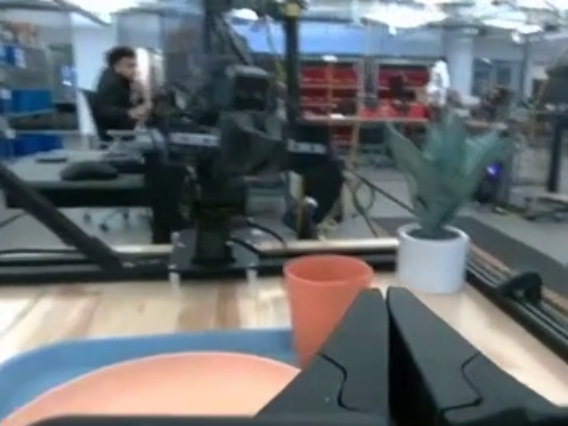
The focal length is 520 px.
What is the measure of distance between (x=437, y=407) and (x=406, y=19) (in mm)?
5277

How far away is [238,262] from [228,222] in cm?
6.0

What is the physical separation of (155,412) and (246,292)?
278 millimetres

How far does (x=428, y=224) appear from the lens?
70.9 cm

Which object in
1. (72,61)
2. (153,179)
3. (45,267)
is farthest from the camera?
(72,61)

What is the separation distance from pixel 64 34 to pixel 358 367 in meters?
5.191

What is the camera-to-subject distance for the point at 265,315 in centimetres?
63.1

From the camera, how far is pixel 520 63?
4877mm

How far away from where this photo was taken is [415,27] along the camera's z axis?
4883 millimetres

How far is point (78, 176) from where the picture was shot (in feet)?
3.757

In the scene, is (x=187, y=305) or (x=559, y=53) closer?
(x=187, y=305)

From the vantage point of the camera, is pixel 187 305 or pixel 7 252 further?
pixel 7 252

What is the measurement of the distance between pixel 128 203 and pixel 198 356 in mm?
731

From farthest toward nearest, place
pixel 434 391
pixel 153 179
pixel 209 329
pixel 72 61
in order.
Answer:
1. pixel 72 61
2. pixel 153 179
3. pixel 209 329
4. pixel 434 391

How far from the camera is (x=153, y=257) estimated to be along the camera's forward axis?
30.89 inches

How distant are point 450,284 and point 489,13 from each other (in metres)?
4.861

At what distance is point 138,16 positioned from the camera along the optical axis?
4.552m

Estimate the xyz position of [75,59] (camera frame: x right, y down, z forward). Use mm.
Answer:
(-1800, -1327, 4685)

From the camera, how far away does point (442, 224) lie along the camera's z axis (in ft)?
2.319

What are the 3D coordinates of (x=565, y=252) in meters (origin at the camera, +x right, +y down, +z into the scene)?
(2.056, 0.291, 3.624)

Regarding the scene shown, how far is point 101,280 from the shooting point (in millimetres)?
735

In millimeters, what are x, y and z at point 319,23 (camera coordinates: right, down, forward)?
(345, -1791, 4935)

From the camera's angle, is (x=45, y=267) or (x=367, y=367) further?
(x=45, y=267)
